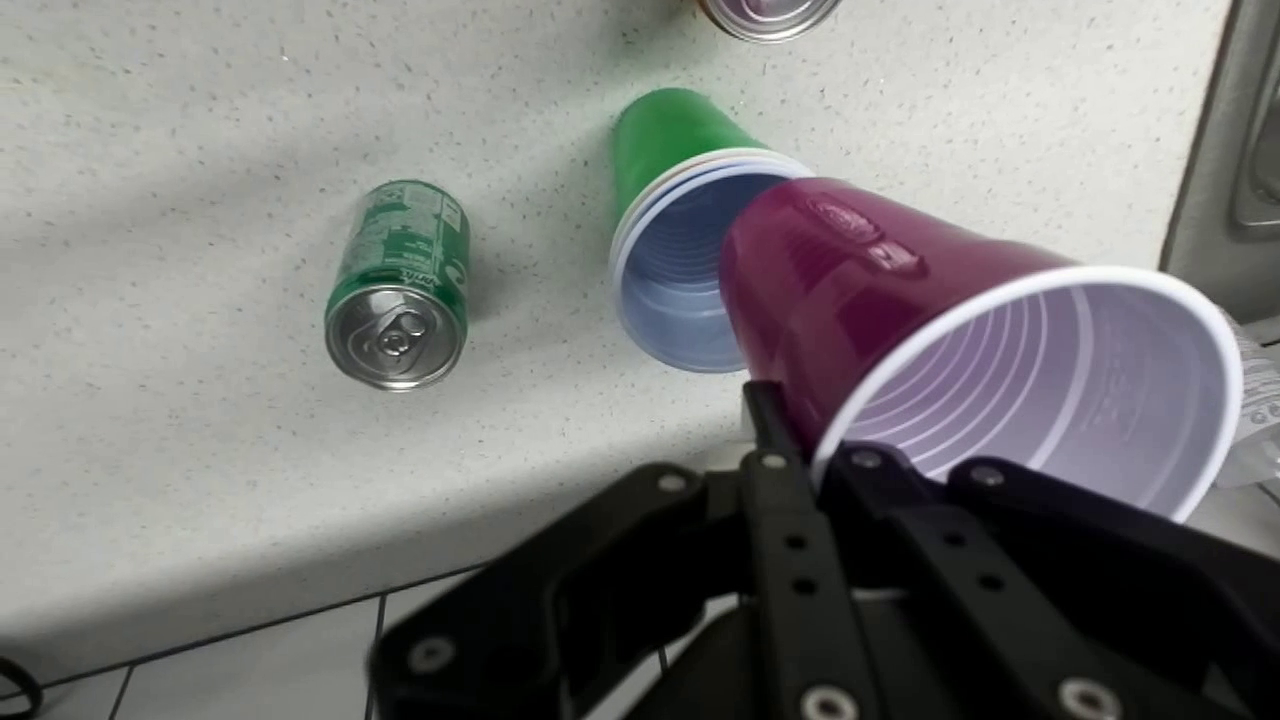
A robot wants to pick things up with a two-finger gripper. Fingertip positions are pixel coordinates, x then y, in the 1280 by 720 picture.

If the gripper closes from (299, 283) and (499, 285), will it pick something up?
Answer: Yes

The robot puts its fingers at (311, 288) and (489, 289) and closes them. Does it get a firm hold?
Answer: Yes

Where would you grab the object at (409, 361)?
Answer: [[305, 282], [490, 319]]

